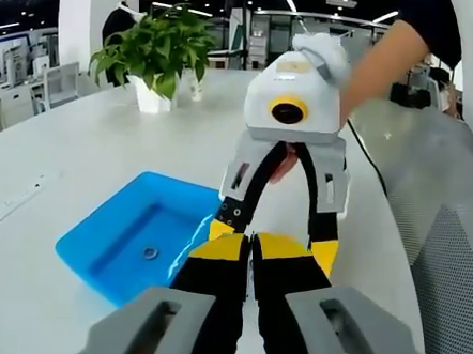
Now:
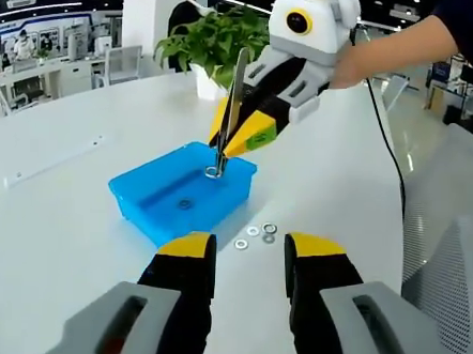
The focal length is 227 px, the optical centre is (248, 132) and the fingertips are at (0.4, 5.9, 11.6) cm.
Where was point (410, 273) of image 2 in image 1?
[412, 263]
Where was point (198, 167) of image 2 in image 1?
[154, 201]
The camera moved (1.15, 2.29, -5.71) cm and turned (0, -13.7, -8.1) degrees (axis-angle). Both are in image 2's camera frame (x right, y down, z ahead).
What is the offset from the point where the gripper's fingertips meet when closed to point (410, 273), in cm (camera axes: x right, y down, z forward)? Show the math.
Same point in image 1: (412, 263)
Lens distortion: too large to triangulate
Estimated depth ~ 19.6 cm
Right of the camera ~ 21.3 cm
Down from the camera ~ 18.6 cm
From the fingertips = (right, down, depth) - fingertips = (21.3, 18.6, 19.6) - (0.4, 5.9, 11.6) = (20.9, 12.7, 8.0) cm
Would the fingertips close on that exact spot? no
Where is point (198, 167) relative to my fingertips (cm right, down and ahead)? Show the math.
Same point in image 1: (154, 201)
Lens distortion: too large to triangulate
Estimated depth ~ 36.7 cm
Right of the camera ~ -8.3 cm
Down from the camera ~ 5.8 cm
From the fingertips = (right, down, depth) - fingertips = (-8.3, 5.8, 36.7) - (0.4, 5.9, 11.6) = (-8.7, -0.1, 25.1) cm
Would the fingertips close on that exact spot? no
